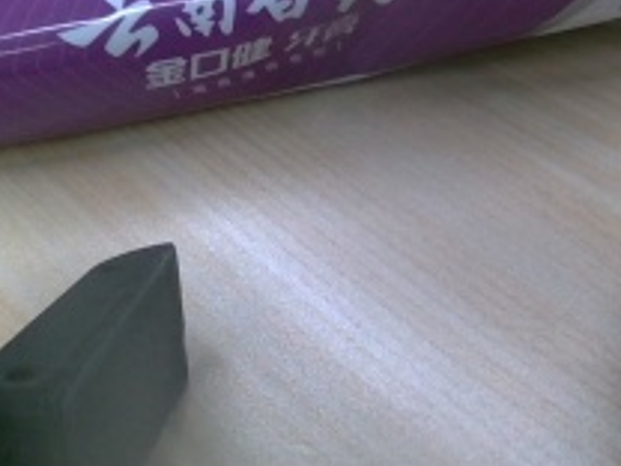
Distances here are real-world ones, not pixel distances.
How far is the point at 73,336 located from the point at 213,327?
4.2cm

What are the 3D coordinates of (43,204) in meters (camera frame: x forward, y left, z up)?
(0.124, 0.049, 0.005)

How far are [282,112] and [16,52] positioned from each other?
0.05 metres

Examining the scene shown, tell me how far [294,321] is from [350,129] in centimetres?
4.1

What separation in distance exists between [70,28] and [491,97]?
0.255ft

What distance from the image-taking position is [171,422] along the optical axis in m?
0.10

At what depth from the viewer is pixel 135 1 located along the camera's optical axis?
108 mm

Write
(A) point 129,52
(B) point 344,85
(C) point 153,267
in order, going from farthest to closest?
(B) point 344,85 → (A) point 129,52 → (C) point 153,267

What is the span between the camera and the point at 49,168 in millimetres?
129

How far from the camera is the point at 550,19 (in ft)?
0.38

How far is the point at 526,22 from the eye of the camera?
0.12m

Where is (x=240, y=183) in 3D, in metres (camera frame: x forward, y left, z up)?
(0.124, 0.013, 0.009)

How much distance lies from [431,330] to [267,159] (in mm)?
46

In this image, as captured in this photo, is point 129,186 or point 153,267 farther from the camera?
point 129,186

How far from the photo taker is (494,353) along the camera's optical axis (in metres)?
0.10

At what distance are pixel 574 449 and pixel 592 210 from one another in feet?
0.14

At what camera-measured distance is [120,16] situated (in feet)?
0.35

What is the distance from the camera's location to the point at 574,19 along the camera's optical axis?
0.380 ft

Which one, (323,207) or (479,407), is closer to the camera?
(479,407)

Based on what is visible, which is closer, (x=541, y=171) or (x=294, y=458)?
(x=294, y=458)

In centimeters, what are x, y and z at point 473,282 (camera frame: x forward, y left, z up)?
(10.9, -2.8, -0.8)

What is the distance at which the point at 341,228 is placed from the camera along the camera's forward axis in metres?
0.12

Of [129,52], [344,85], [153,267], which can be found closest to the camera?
[153,267]
